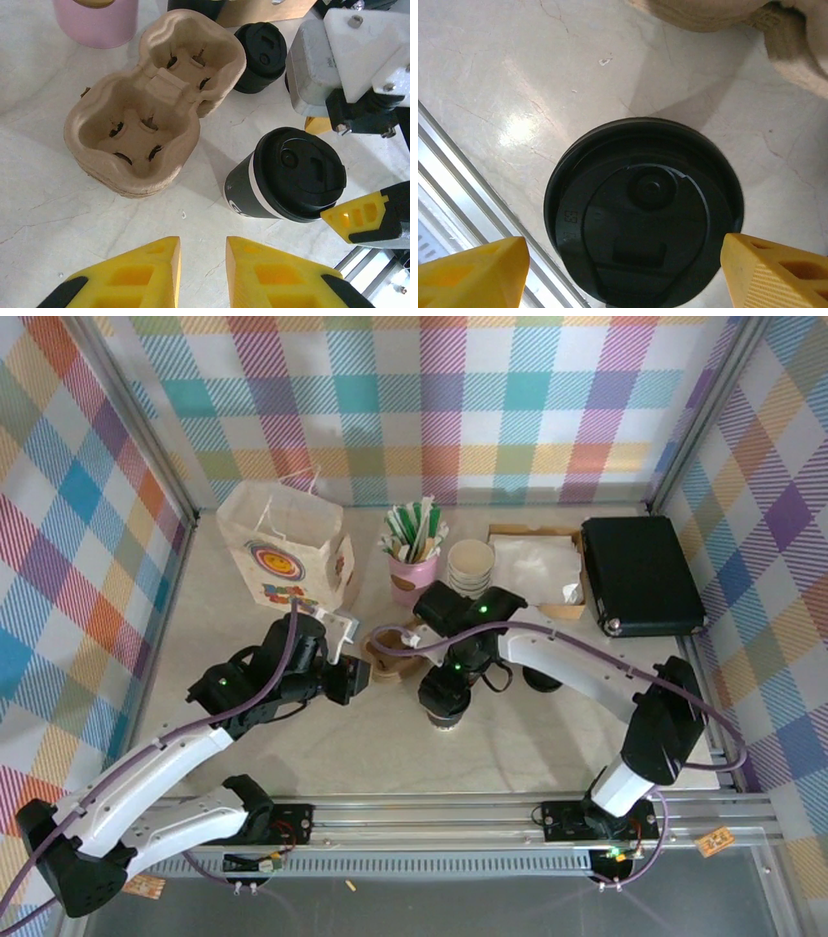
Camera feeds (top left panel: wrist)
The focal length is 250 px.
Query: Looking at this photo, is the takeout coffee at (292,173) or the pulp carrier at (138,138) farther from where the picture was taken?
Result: The pulp carrier is more distant.
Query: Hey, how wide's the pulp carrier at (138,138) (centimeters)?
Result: Approximately 9.9 centimeters.
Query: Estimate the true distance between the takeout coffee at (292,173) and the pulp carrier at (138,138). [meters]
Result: The distance is about 0.158 meters.
